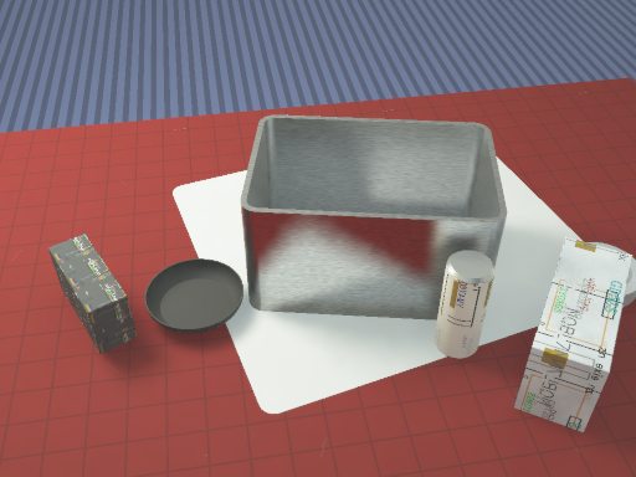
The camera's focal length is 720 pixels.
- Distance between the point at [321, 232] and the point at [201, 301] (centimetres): 20
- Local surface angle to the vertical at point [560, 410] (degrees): 0
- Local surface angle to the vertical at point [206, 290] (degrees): 90
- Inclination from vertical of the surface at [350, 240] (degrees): 0
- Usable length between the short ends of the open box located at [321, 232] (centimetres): 29
